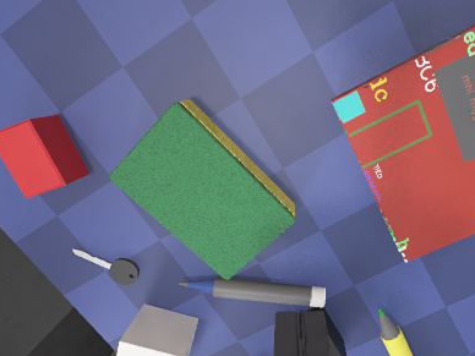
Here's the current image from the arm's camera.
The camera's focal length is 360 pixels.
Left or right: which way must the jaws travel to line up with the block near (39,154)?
For the block near (39,154), it's left.
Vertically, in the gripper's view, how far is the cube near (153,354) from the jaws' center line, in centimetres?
I'd say 8.8cm down.
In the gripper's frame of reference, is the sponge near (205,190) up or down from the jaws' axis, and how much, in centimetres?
Moving 3.9cm up aligns it.
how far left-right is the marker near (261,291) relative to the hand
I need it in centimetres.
2.7cm to the left, approximately.
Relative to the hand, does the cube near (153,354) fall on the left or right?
Left!
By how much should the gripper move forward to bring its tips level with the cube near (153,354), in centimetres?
Still 7.2cm.
